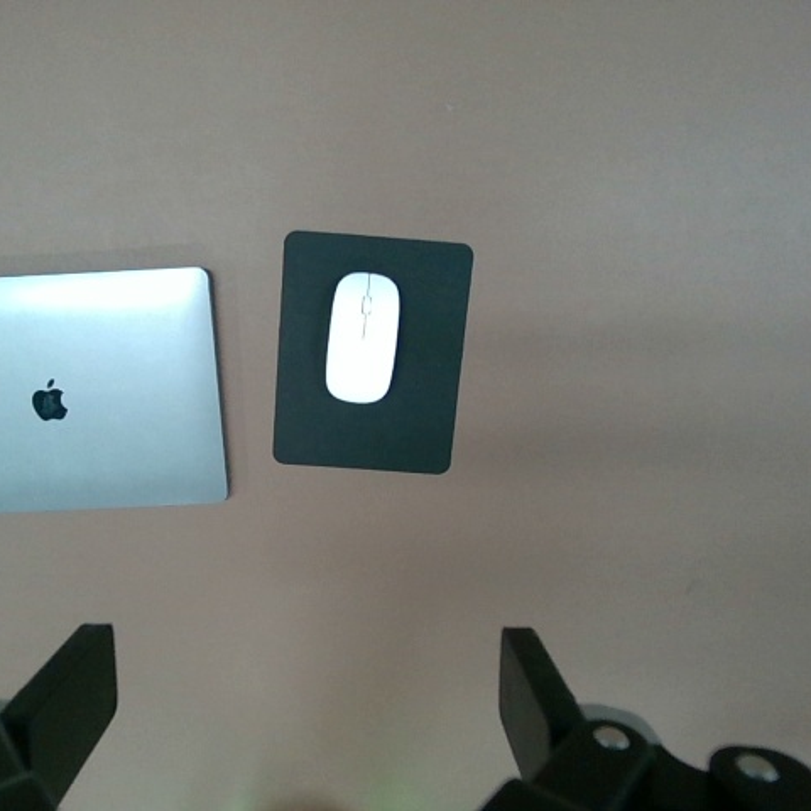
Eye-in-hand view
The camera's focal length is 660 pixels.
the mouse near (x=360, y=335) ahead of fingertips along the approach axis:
41cm
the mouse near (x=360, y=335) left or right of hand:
Right
